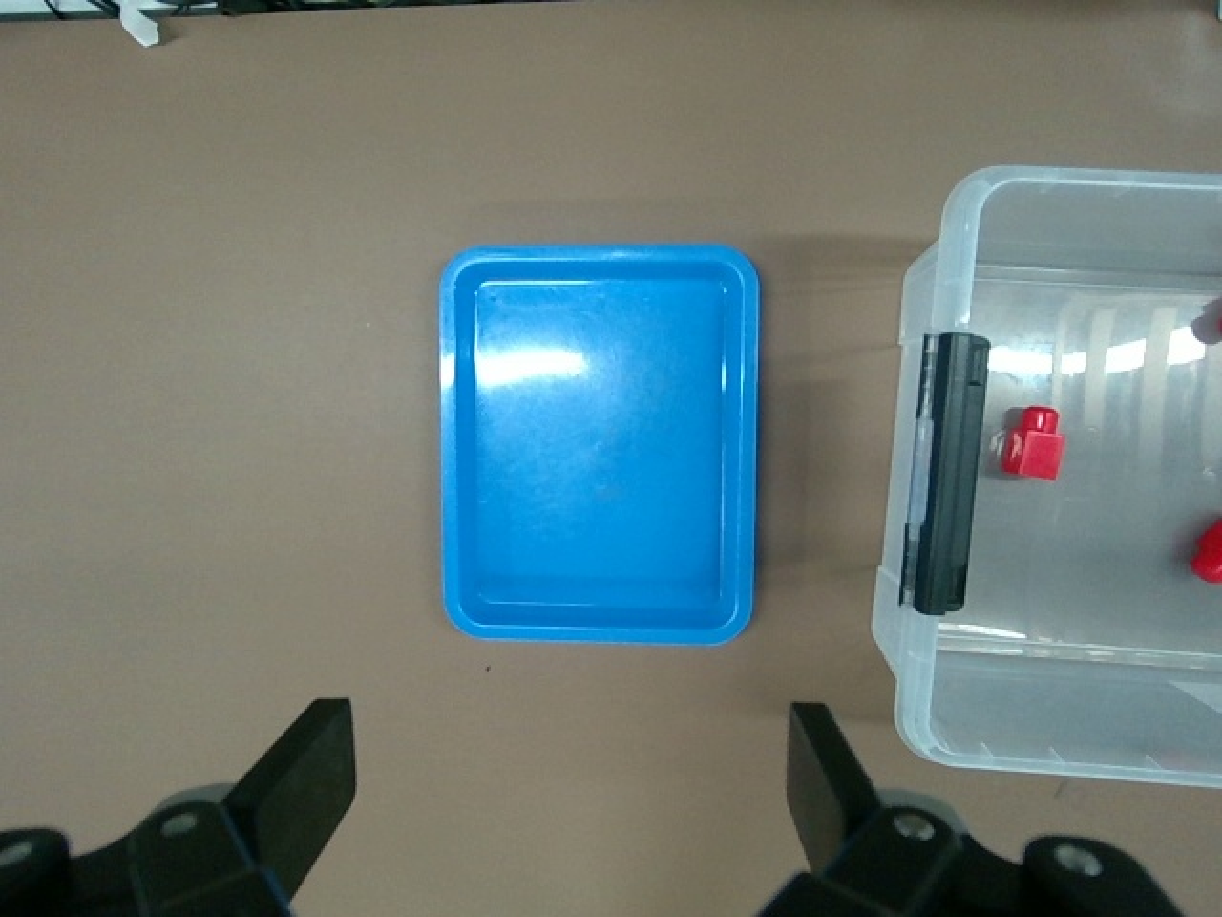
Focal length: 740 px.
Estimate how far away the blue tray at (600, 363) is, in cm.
62.5
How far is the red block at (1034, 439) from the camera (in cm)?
60.3
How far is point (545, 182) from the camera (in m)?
0.63
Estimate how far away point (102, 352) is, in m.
0.67
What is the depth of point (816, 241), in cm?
62.4
